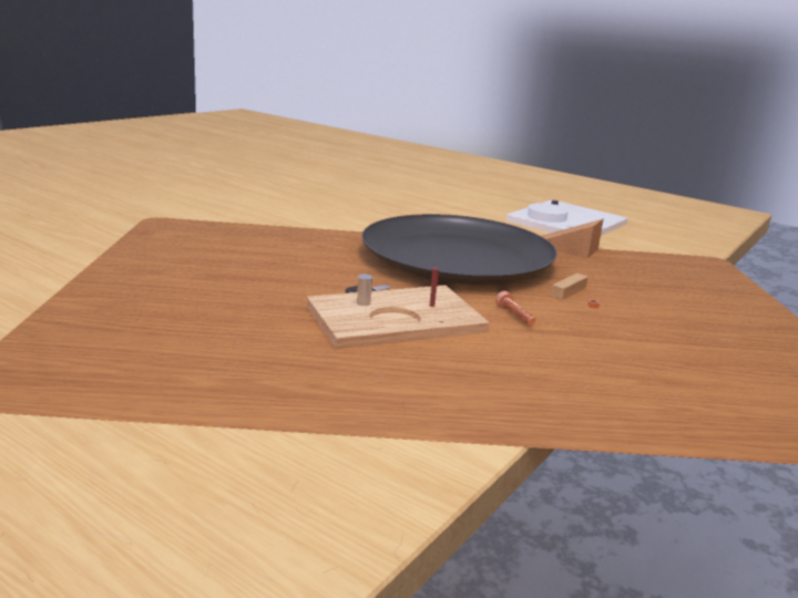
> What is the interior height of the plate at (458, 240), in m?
0.018
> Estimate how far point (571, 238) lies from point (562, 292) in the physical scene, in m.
0.154
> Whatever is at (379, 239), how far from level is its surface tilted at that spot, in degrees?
28
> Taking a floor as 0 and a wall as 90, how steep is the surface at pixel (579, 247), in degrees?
90
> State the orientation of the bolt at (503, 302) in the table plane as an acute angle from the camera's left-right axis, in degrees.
68
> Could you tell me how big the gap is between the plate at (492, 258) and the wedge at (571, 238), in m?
0.017
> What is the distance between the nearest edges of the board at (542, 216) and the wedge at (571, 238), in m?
0.020
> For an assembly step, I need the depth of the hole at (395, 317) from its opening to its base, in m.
0.006
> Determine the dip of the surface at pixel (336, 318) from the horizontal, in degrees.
0
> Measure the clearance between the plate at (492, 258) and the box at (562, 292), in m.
0.023
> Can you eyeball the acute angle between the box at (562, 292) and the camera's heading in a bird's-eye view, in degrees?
39
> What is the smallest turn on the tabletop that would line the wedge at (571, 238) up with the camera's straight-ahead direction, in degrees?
62
